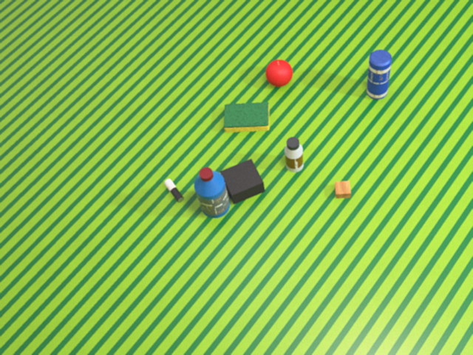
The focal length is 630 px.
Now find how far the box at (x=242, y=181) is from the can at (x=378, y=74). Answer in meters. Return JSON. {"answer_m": 0.42}
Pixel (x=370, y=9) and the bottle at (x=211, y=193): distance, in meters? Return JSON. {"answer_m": 0.77}
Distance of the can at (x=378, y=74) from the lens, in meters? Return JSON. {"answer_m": 1.53}
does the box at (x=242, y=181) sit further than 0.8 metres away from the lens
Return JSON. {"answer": true}
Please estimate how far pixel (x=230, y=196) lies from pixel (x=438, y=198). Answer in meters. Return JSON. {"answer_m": 0.48}
